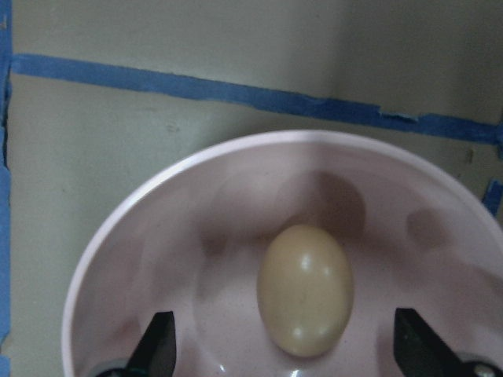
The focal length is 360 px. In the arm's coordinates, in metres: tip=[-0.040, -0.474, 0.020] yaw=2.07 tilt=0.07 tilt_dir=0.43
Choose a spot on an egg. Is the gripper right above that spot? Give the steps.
Egg: pixel (306, 291)
Where the gripper would land: (281, 320)
Gap right in the picture ≈ 0.009 m
Gap up in the picture ≈ 0.019 m
Picture right, in the arm's axes = (cos(yaw), sin(yaw)) = (cos(2.07), sin(2.07)) = (-0.479, 0.878)
Picture up, in the arm's axes = (-sin(yaw), cos(yaw)) = (-0.878, -0.479)
Move = gap right × picture right + gap up × picture up = 0.009 × (-0.479, 0.878) + 0.019 × (-0.878, -0.479) = (-0.021, -0.001) m
Goal = tip + move = (-0.040, -0.474) + (-0.021, -0.001) = (-0.061, -0.475) m
Distance to move = √((-0.021)² + (-0.001)²) = 0.021 m
Lined up (within 0.02 m)? 0.021 ≥ 0.02, so no
